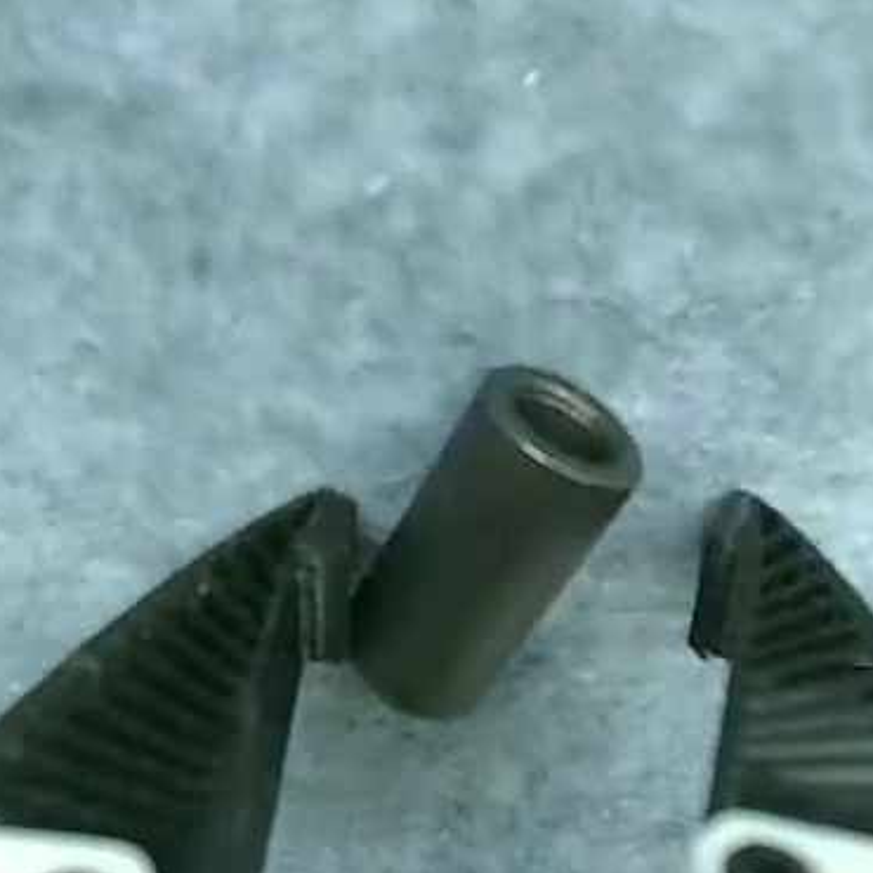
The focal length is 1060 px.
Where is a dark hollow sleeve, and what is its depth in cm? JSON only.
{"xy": [489, 534], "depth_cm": 9.9}
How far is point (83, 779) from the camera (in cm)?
7.9
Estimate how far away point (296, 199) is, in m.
0.096
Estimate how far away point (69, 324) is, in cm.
10.1
